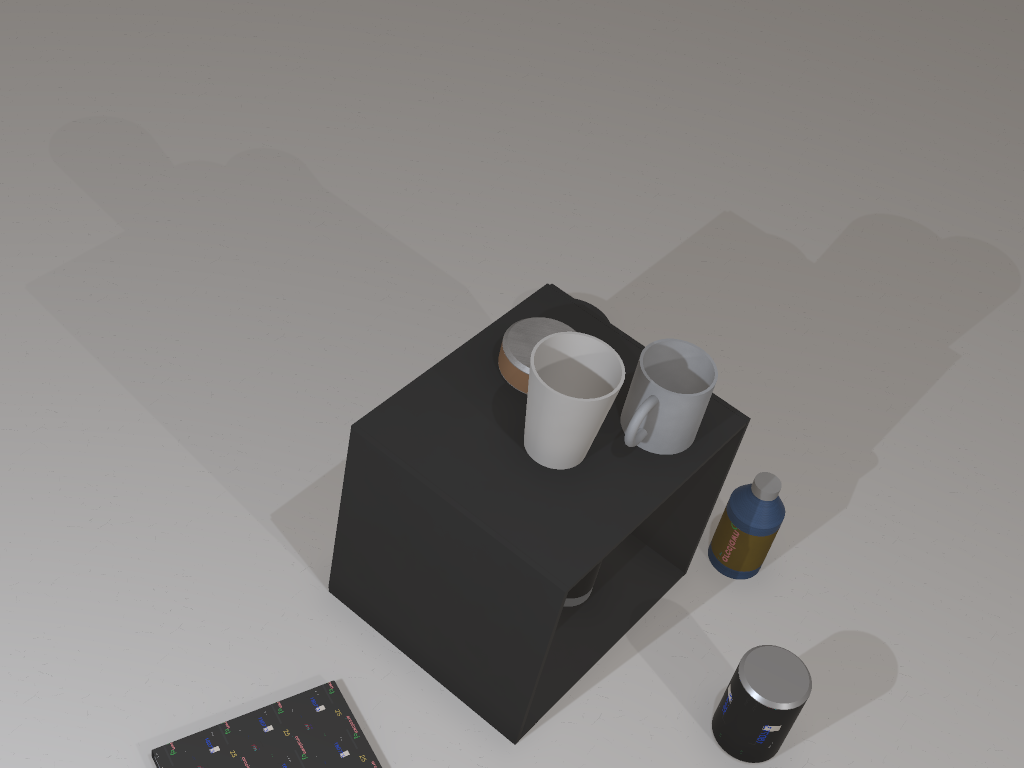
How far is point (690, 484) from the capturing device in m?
1.63

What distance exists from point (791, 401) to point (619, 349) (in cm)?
44.2

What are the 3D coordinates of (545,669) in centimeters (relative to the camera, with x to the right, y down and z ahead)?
(3.5, 29.5, 159.0)

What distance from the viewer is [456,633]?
4.907ft

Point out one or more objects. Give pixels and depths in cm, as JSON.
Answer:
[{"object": "bottle", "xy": [747, 528], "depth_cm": 166.2}, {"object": "cup", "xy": [561, 416], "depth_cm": 137.9}]

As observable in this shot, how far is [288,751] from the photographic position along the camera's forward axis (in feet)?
4.81

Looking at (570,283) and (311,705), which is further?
(570,283)

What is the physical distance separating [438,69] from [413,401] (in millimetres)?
961

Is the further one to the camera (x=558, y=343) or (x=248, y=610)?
(x=248, y=610)

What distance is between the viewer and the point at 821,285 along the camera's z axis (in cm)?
210.4

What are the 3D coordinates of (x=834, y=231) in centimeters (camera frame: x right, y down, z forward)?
(45.9, -21.7, 219.2)

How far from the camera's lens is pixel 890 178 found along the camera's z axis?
230.5 centimetres

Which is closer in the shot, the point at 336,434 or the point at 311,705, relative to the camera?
the point at 311,705

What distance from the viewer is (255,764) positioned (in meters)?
1.45

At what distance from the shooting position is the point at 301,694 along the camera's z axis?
1512 mm

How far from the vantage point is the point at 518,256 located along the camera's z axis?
2039 mm

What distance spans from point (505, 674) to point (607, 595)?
228 mm

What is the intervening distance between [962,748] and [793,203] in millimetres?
885
